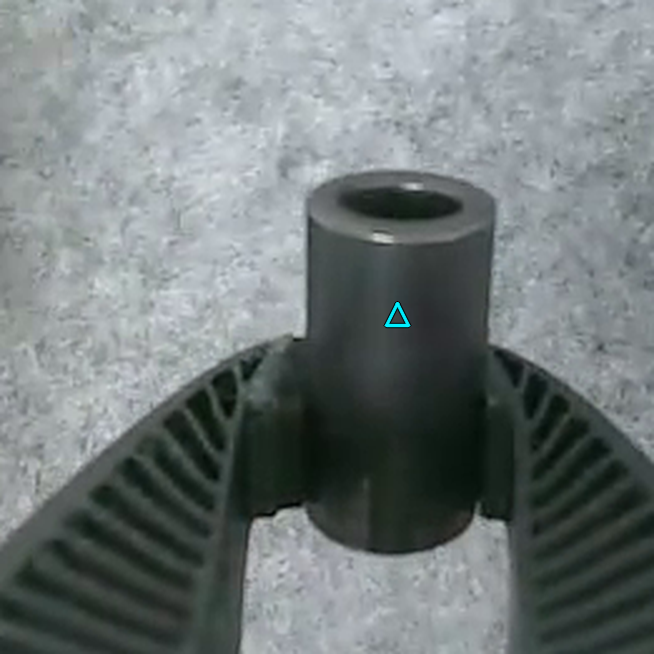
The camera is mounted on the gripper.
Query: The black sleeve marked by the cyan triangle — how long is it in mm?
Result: 41 millimetres
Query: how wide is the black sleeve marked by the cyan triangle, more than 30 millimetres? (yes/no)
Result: No
